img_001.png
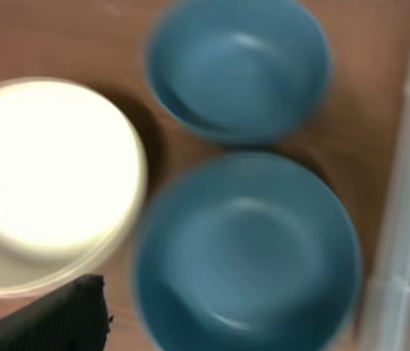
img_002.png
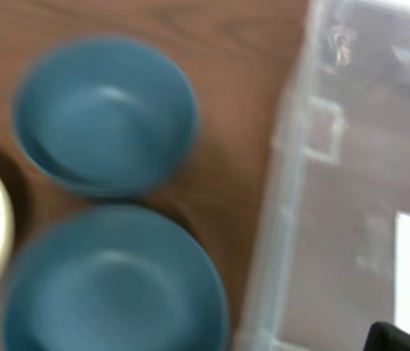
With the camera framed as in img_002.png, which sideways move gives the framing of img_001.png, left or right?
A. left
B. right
A.
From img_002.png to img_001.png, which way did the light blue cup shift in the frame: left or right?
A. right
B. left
A.
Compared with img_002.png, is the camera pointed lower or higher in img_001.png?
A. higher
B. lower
B.
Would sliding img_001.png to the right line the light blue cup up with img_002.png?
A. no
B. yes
A.
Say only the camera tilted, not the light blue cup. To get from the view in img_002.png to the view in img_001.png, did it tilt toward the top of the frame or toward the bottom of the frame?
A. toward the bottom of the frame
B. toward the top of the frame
A.
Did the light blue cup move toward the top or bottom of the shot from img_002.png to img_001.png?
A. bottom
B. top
B.
